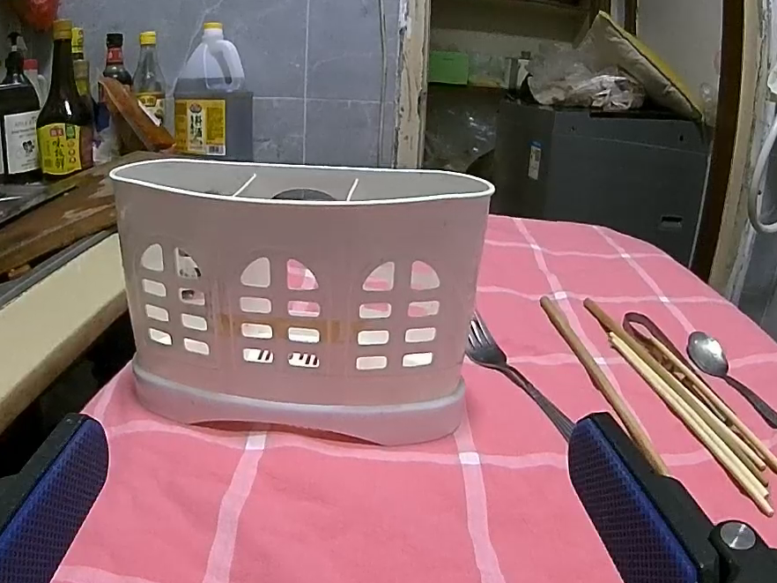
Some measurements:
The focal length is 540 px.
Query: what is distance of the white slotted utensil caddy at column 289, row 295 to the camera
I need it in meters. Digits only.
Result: 0.239
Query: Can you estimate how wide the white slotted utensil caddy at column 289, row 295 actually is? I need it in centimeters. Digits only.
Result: 17.3
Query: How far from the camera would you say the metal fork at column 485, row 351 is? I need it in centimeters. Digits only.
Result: 34.9
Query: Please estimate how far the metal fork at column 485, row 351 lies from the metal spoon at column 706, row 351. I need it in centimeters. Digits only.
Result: 17.7
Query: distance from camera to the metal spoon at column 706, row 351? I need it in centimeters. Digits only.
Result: 33.1
